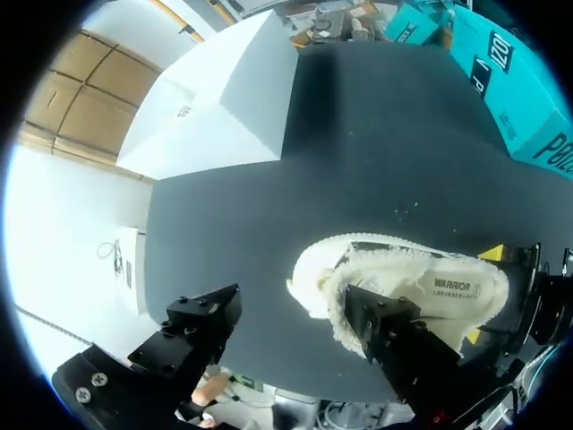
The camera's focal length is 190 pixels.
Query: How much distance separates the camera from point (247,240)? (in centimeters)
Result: about 27.0 cm
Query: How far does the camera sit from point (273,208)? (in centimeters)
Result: about 26.2 cm
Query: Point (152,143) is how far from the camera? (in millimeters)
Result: about 208 mm
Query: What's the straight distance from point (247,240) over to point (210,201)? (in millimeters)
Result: about 108 mm
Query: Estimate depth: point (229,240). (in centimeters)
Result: about 28.2 cm
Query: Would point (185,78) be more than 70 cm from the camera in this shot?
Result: no
